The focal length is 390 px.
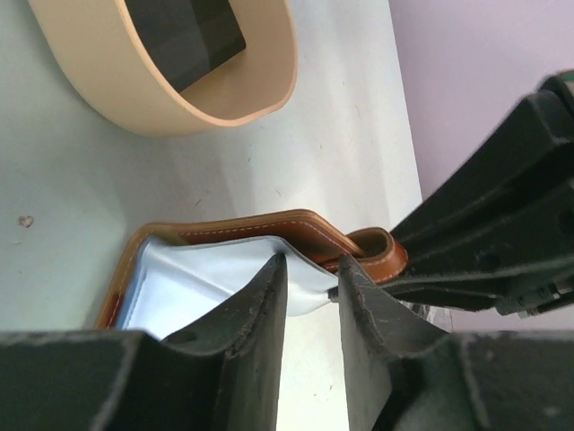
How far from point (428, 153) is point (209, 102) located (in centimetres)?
52.4

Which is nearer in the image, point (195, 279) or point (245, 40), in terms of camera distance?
point (195, 279)

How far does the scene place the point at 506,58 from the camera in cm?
52.9

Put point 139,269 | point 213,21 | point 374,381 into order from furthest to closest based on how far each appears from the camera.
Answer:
point 213,21 → point 139,269 → point 374,381

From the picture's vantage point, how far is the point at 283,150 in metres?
0.257

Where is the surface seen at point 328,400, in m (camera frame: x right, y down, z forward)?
(0.031, 0.138, 0.284)

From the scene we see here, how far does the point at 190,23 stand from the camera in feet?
0.550

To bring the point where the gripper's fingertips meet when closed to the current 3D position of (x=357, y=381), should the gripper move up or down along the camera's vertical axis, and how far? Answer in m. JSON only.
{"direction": "down", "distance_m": 0.017}

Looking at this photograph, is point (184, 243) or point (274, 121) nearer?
point (184, 243)

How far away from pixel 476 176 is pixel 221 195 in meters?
0.122

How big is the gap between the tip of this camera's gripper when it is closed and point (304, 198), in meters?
0.129

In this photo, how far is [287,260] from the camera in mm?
141

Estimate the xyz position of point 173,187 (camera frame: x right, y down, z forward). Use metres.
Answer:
(-0.050, -0.013, 0.176)

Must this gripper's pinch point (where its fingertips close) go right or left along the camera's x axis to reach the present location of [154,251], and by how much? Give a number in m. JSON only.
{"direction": "left", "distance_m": 0.059}

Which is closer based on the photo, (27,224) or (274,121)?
(27,224)

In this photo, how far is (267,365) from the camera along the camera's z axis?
3.53 inches

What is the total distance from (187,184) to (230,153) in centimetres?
3.6

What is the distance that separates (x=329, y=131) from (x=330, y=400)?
211 mm

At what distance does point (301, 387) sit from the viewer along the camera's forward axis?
25.4 cm

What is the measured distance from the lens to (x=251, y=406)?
0.227ft

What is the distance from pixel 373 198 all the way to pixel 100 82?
12.24 inches

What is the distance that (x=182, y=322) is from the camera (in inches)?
6.60

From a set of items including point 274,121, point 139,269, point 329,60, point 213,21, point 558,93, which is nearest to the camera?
point 558,93

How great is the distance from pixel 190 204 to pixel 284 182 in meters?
0.085

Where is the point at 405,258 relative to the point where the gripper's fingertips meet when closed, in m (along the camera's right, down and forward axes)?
(0.039, -0.001, 0.007)

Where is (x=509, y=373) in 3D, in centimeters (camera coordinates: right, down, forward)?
(1.8, 1.3, 3.0)

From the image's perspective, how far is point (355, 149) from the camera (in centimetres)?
36.5
